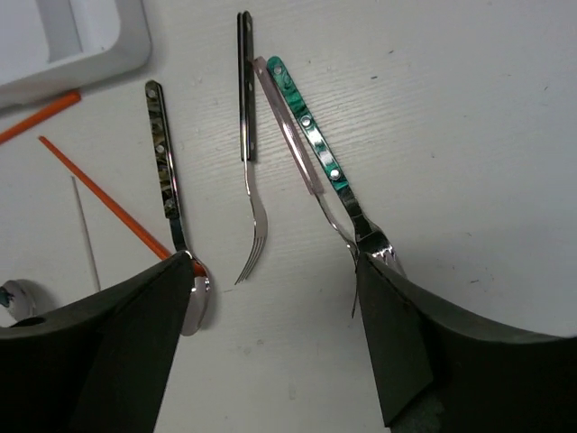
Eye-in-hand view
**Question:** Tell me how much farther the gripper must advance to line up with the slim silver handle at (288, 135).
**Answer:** 6 in forward.

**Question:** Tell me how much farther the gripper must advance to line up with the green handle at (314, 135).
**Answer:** 6 in forward.

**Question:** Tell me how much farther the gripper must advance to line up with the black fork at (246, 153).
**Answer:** 5 in forward.

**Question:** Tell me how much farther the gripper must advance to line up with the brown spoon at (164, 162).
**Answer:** 6 in forward.

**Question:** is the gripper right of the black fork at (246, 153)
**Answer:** yes

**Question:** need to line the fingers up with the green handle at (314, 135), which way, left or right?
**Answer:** Going by the photo, right.

